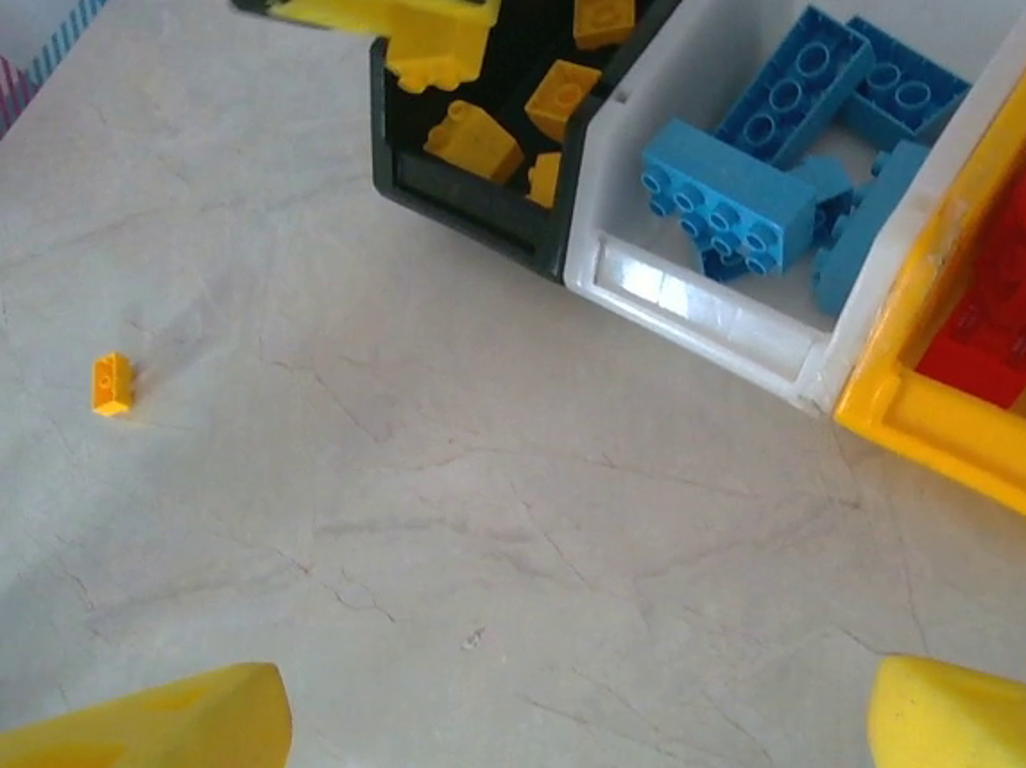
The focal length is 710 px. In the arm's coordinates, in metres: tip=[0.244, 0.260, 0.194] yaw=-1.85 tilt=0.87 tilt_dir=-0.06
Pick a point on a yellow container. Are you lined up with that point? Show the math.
Yellow container: pixel (1000, 452)
Where the gripper would land, going straight down: (700, 709)
Offset right in the picture ≈ 0.101 m
Offset up in the picture ≈ 0.072 m
Picture right, in the arm's axes = (cos(yaw), sin(yaw)) = (cos(-1.85), sin(-1.85)) = (-0.276, -0.961)
Picture up, in the arm's axes = (-sin(yaw), cos(yaw)) = (0.961, -0.276)
Move = offset right × picture right + offset up × picture up = 0.101 × (-0.276, -0.961) + 0.072 × (0.961, -0.276) = (0.041, -0.117) m
Target = tip + move = (0.244, 0.260) + (0.041, -0.117) = (0.285, 0.143) m
Distance to move = √(0.041² + (-0.117)²) = 0.124 m
Lined up (within 0.02 m)? 0.124 ≥ 0.02, so no
